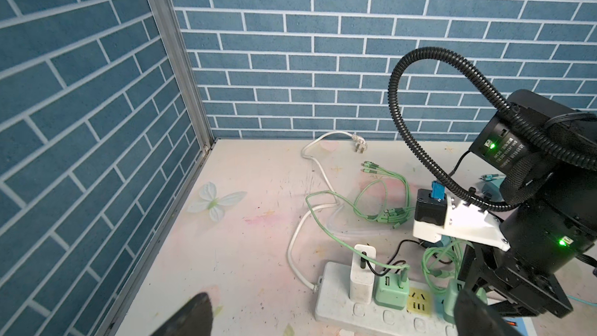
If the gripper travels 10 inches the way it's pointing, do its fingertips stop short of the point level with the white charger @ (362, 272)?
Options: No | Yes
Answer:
No
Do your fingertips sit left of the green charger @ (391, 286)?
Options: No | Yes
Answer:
Yes
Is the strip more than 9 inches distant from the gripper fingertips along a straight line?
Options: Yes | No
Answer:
Yes
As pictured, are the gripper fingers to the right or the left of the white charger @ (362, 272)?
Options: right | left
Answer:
left
